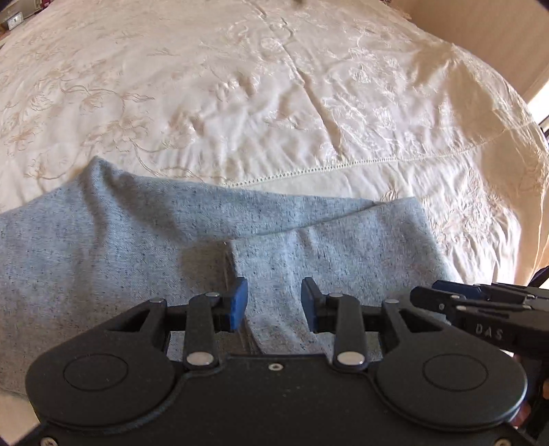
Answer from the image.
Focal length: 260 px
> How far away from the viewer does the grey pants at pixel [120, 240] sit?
20.7 cm
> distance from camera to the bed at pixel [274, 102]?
33.4 cm
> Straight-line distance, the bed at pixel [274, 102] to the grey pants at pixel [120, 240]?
26.8 cm
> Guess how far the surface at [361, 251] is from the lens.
25.0 cm
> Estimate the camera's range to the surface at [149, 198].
21.7 cm
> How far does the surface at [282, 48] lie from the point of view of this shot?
41.3 cm
